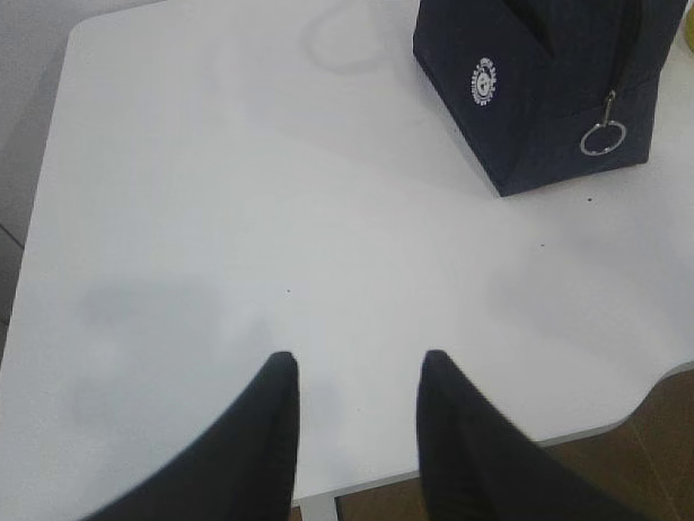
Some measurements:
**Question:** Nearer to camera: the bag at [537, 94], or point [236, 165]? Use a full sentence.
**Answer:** Weighing the bag at [537, 94] against point [236, 165] for camera distance, the nearer is the bag at [537, 94].

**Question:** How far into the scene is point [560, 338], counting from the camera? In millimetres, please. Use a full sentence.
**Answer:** Relative to the camera, point [560, 338] sits at a depth of 375 mm.

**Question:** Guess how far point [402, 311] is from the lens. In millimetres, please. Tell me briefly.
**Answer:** Point [402, 311] lies at roughly 402 mm from the camera.

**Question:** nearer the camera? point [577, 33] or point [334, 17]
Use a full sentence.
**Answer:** From the camera's viewpoint, the closer of point [577, 33] and point [334, 17] is point [577, 33].

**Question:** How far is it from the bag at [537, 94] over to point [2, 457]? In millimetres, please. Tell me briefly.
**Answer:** Straight-line distance, the bag at [537, 94] to point [2, 457]: 433 mm.

